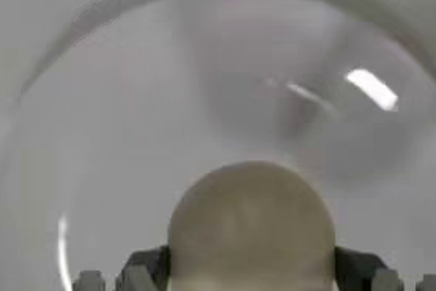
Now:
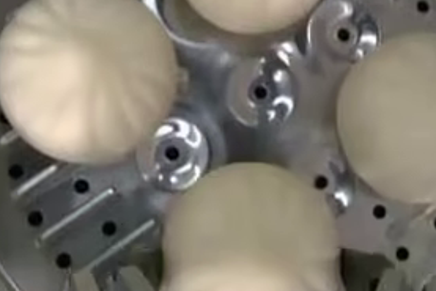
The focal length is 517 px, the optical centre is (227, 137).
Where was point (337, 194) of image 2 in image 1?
out of view
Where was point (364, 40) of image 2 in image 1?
out of view
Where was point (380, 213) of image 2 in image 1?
out of view
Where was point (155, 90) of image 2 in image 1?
out of view
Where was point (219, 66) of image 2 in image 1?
out of view
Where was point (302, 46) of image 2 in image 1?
out of view
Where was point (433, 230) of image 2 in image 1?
out of view
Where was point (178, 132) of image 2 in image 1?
out of view
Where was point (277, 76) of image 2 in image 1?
out of view
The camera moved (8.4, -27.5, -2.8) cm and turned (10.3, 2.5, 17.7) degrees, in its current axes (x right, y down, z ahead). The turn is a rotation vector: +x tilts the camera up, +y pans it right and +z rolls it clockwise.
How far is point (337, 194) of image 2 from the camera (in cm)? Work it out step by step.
Match in image 1: out of view, so can't triangulate
Estimated depth ≈ 24.8 cm
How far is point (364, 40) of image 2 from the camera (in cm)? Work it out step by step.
Match in image 1: out of view, so can't triangulate
Estimated depth ≈ 25.4 cm
